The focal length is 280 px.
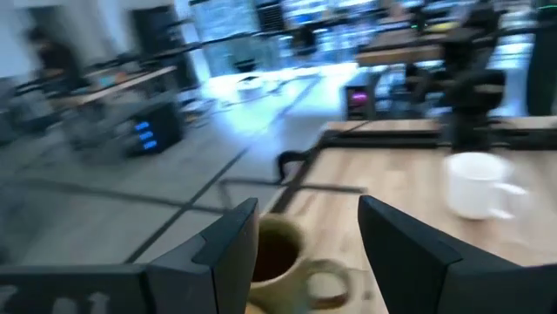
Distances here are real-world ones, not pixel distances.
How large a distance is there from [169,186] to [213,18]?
3.17 meters

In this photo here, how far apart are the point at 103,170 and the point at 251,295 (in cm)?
346.0

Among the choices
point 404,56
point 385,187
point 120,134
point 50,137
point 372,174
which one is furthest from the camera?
point 50,137

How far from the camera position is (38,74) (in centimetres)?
288.9

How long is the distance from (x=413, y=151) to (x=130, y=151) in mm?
3368

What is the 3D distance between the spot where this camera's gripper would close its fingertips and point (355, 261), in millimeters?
387

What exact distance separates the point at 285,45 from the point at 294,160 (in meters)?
4.02

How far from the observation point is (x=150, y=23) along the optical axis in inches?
137.72

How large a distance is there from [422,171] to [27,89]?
4193 mm

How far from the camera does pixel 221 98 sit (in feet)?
15.29

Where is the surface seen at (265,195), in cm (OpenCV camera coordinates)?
(-12.3, 26.4, 211.4)

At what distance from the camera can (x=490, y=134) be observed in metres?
0.66

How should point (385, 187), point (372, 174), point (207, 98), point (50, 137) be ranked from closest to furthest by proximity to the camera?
point (385, 187)
point (372, 174)
point (50, 137)
point (207, 98)

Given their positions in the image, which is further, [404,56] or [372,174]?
[404,56]

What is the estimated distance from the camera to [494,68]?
45.8 cm

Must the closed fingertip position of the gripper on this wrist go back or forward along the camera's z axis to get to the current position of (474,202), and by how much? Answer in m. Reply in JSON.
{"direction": "forward", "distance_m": 0.344}

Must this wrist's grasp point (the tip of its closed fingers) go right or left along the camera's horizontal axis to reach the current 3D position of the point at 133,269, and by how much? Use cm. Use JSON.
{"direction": "left", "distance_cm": 2.9}

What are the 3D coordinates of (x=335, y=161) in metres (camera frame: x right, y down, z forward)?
(0.141, 0.004, 0.737)

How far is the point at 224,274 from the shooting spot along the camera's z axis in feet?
0.21

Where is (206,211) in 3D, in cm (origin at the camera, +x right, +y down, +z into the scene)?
(-55.0, 37.5, 207.5)

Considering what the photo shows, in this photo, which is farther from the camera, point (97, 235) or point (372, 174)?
point (97, 235)

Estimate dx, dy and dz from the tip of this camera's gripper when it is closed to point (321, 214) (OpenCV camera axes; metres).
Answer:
(0.071, 0.089, 0.460)

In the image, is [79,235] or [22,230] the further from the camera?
[22,230]

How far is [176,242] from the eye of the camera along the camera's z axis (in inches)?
72.59

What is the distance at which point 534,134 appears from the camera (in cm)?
63.7

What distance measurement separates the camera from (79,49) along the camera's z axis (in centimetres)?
350.1

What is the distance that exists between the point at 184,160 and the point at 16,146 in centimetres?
247.7
